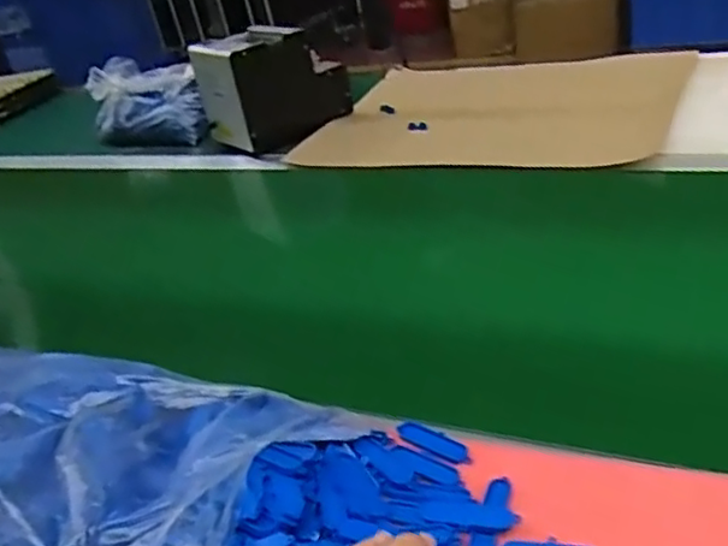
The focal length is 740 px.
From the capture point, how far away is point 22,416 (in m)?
0.51

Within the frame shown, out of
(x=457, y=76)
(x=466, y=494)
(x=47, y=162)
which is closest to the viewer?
(x=466, y=494)

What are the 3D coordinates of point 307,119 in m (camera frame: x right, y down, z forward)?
(-0.083, -0.225, 1.080)

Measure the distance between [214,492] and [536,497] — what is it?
193 mm

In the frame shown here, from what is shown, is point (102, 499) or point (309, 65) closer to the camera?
point (102, 499)

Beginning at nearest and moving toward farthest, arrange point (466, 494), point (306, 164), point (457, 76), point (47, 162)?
point (466, 494)
point (306, 164)
point (457, 76)
point (47, 162)

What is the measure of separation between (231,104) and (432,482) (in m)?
0.70

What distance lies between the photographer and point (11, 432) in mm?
492

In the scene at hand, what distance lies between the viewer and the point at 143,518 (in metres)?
0.43

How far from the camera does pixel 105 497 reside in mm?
438

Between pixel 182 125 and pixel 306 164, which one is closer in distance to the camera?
pixel 306 164

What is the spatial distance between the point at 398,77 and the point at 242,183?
1.025ft

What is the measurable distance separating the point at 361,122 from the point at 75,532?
75.0 cm

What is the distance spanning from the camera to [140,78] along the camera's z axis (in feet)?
4.05

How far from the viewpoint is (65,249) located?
1367 mm

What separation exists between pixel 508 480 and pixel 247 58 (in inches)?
28.05

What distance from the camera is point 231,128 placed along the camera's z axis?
41.33 inches

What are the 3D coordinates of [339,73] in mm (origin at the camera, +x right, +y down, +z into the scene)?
(-35, -294, 1088)

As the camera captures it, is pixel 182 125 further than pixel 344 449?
Yes

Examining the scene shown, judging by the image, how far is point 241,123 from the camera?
1021 millimetres

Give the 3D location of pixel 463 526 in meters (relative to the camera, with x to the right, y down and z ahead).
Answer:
(0.057, 0.146, 0.424)

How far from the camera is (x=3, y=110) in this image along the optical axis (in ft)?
4.88

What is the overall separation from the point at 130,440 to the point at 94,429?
2.7 centimetres
